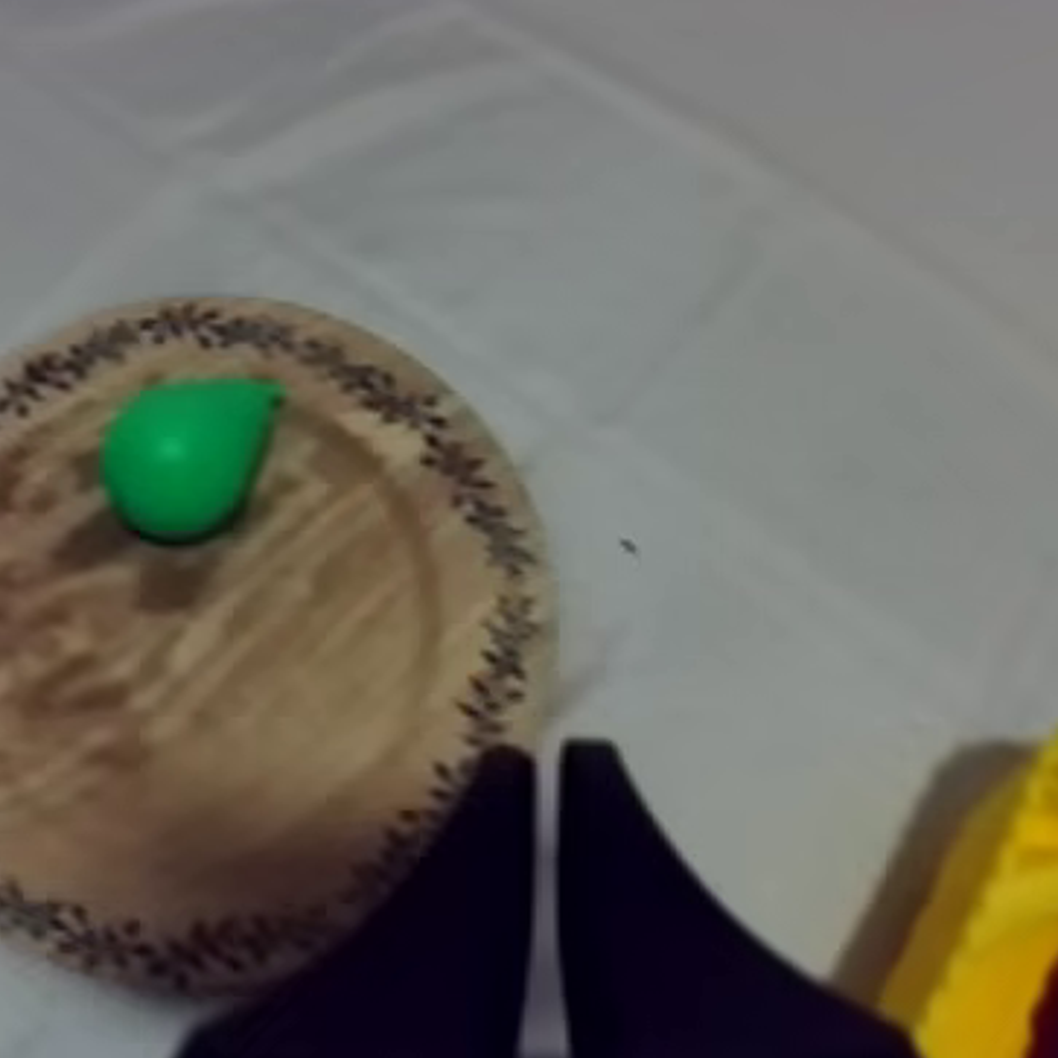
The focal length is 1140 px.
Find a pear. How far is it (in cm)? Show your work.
Location: (187, 432)
Endpoints: (190, 383), (190, 540)
Apparent span = 540 − 383 = 157 px
Physical span ≈ 6.3 cm
Distance from the camera = focal length × physical span ÷ apparent span = 1140 × 6.3 ÷ 157 = 45.7 cm
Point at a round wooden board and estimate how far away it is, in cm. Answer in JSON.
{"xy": [176, 727], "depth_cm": 43.0}
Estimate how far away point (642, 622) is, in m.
0.487
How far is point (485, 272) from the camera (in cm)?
54.8
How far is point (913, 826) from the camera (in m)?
0.471
